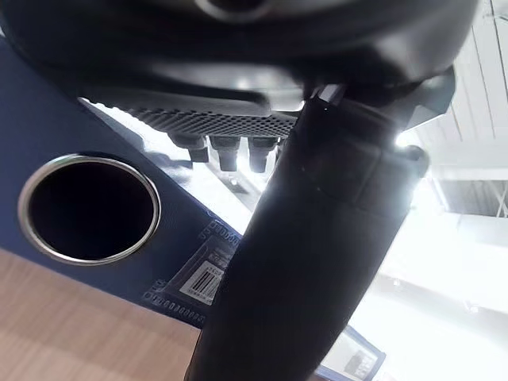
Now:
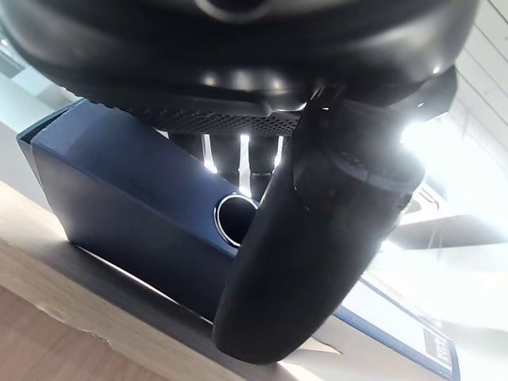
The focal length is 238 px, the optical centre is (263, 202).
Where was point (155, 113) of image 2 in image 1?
on the gripper
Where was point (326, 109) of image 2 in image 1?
on the gripper
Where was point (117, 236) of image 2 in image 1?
out of view
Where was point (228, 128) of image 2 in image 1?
on the gripper
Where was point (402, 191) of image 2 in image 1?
moved
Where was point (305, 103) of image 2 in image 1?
on the gripper
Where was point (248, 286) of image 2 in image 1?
on the gripper
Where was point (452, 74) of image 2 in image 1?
on the gripper
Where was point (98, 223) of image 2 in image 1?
out of view
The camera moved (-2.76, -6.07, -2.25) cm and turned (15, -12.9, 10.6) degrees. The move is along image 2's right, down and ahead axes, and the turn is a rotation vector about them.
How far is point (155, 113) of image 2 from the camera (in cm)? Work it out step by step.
In image 1: it moves with the camera, so can't triangulate
Depth ~ 7.8 cm
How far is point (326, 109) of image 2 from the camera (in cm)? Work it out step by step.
In image 1: it moves with the camera, so can't triangulate
Depth ~ 4.8 cm
